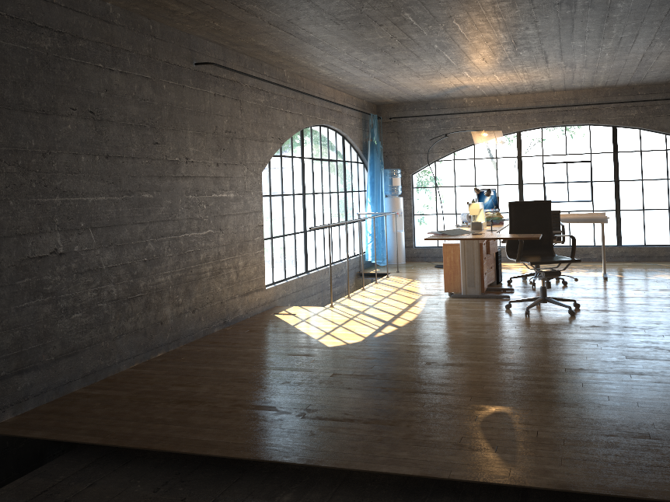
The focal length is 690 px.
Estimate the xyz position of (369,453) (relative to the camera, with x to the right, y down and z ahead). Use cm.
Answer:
(16, 90, 318)

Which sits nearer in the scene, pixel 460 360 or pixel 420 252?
pixel 460 360

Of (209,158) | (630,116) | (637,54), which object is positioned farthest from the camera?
(630,116)

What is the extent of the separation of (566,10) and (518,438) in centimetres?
343

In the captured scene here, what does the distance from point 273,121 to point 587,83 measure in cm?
468

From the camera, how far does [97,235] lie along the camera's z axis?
454 cm

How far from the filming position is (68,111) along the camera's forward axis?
4236 mm

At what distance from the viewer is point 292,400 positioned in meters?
4.00

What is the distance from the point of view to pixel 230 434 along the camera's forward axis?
3499 millimetres

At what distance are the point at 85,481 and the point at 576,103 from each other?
869 cm

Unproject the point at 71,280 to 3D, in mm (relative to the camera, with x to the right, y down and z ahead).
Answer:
(-1628, 180, 4325)

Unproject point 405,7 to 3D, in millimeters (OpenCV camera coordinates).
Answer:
(520, -1796, 4906)

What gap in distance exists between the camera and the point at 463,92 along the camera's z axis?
31.8 ft

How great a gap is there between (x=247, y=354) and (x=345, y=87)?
473cm

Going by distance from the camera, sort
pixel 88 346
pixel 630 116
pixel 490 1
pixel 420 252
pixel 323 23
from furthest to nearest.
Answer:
pixel 420 252 → pixel 630 116 → pixel 323 23 → pixel 490 1 → pixel 88 346

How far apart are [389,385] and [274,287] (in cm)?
313

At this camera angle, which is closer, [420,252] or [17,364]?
[17,364]

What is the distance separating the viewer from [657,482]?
109 inches

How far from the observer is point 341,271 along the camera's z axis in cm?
917

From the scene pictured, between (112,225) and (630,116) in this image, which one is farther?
(630,116)

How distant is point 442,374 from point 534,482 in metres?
1.60

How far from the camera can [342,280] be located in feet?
30.2

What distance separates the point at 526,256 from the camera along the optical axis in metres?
6.52
